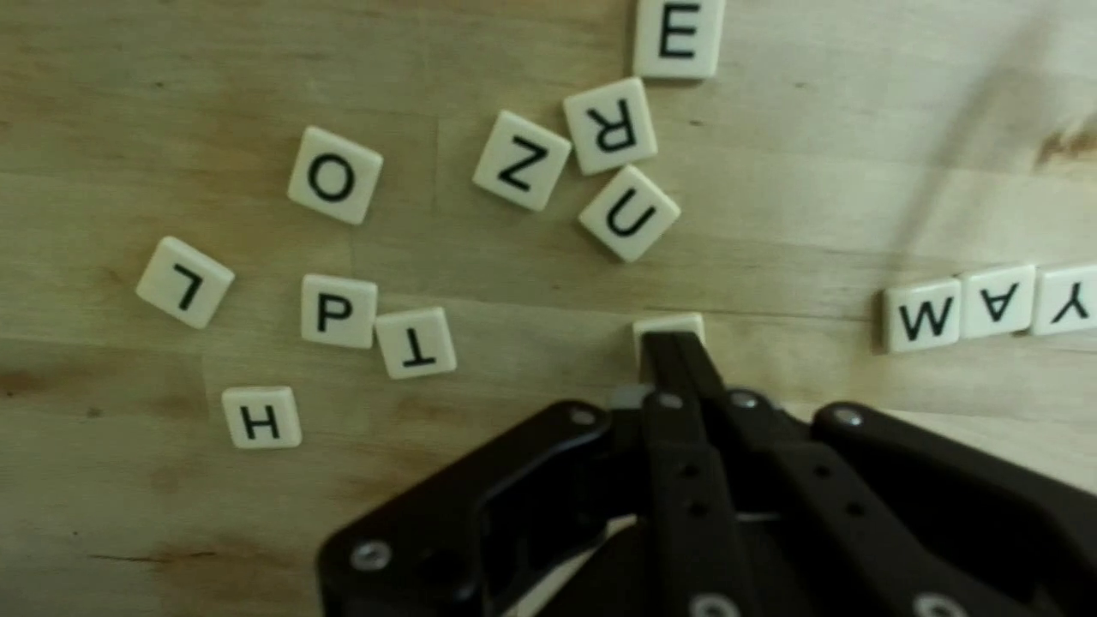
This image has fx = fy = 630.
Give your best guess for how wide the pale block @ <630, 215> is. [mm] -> 18 mm.
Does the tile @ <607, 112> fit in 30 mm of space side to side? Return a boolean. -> True
